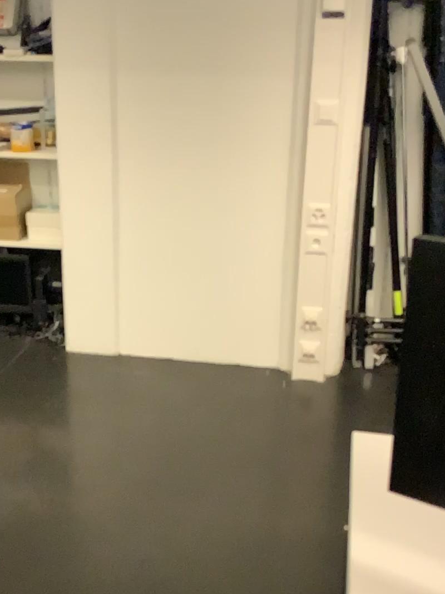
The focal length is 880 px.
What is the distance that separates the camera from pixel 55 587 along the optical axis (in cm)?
234

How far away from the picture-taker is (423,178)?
3.76 meters

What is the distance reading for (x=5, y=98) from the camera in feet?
12.9

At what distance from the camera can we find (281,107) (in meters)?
3.45

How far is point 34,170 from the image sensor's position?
13.1 feet

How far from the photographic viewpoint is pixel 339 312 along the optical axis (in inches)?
151

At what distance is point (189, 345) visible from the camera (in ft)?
12.6

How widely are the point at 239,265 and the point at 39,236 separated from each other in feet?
3.11

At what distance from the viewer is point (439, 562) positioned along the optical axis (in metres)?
1.28

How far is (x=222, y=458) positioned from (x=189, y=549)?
0.56 meters

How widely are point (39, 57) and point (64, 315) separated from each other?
3.70 ft

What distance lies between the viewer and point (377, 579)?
124 centimetres

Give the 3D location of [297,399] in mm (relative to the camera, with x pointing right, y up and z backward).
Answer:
(301, -412, -3552)

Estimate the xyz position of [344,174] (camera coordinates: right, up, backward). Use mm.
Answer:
(478, 485, -3555)

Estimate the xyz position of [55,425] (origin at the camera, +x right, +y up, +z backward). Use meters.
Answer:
(-0.62, -0.48, -3.25)
